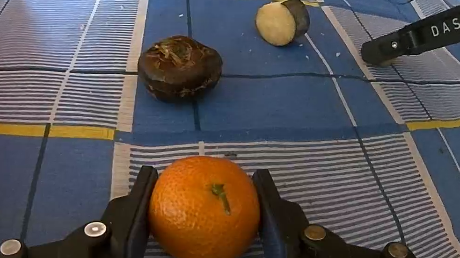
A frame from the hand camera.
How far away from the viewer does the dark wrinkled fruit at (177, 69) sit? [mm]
The distance between the lens and the dark wrinkled fruit at (177, 69) is 145 millimeters.
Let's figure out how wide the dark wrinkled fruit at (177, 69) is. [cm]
The estimated width of the dark wrinkled fruit at (177, 69) is 4.2 centimeters.
